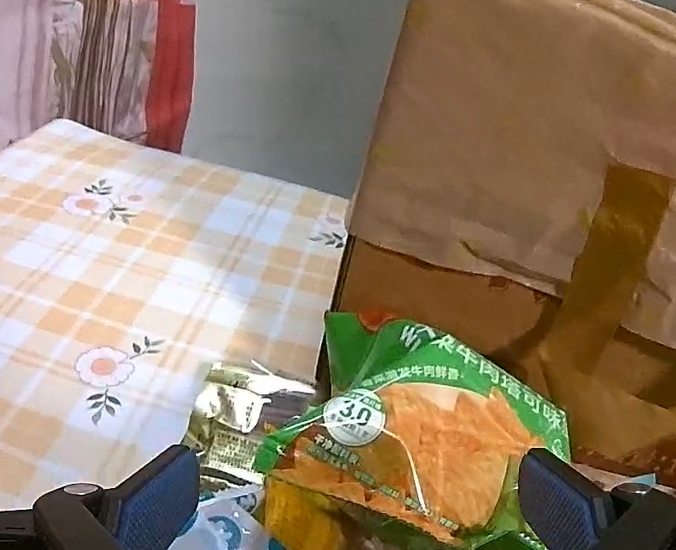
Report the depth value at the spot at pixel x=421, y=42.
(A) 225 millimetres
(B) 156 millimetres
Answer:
(A) 225 millimetres
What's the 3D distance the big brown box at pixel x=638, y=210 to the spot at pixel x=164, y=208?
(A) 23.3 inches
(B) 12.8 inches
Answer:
(B) 12.8 inches
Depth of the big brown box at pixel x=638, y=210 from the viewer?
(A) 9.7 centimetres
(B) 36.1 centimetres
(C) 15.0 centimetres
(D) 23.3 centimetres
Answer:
(D) 23.3 centimetres
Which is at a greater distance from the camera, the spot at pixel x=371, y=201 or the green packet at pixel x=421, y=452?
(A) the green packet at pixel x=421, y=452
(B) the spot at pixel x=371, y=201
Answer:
(B) the spot at pixel x=371, y=201
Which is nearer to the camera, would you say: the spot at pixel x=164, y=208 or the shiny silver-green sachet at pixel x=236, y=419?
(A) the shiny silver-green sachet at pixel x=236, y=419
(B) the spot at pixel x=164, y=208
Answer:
(A) the shiny silver-green sachet at pixel x=236, y=419
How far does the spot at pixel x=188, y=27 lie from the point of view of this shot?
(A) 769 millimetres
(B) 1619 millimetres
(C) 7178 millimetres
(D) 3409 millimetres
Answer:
(A) 769 millimetres
